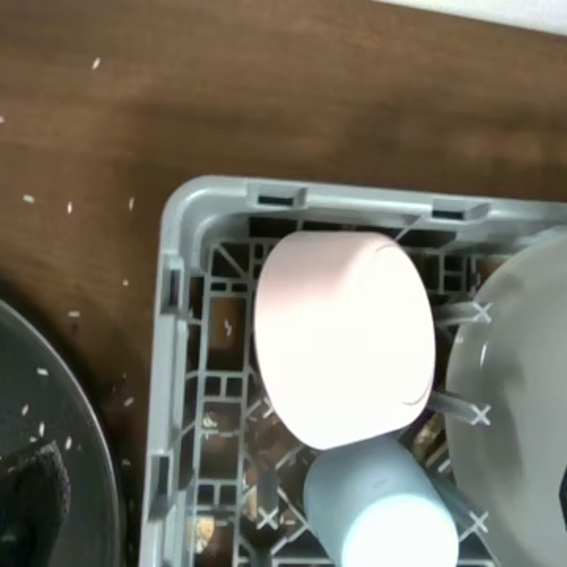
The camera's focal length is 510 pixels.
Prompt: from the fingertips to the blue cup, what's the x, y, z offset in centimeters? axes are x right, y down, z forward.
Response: (3.5, 7.1, 13.9)

